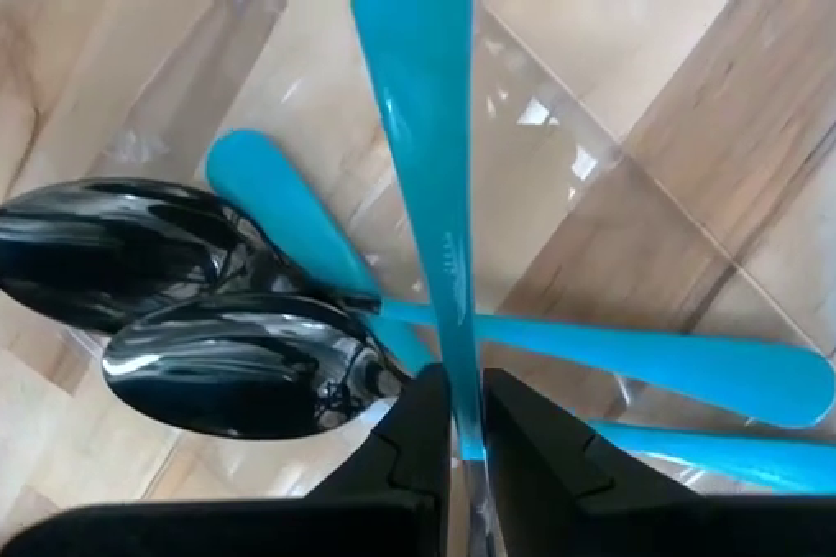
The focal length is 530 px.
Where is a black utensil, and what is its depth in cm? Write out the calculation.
Position in the image: (247, 367)
Endpoints: (104, 366), (393, 366)
Size in pixels = 393 − 104 = 289 px
Physical size ≈ 7.0 cm
Distance = focal length × physical size / size in pixels = 530 × 7.0 / 289 = 12.8 cm
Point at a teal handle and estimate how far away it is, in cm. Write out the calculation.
Position in the image: (799, 467)
Endpoints: (762, 486), (767, 440)
Size in pixels = √((767 − 762)² + (486 − 440)²) = 46 px
Physical size ≈ 1.2 cm
Distance = focal length × physical size / size in pixels = 530 × 1.2 / 46 = 13.8 cm
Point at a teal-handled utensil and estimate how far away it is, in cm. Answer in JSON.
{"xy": [769, 380], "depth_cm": 12.8}
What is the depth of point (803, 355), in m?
0.126
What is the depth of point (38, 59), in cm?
13.8
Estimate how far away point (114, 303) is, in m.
0.130
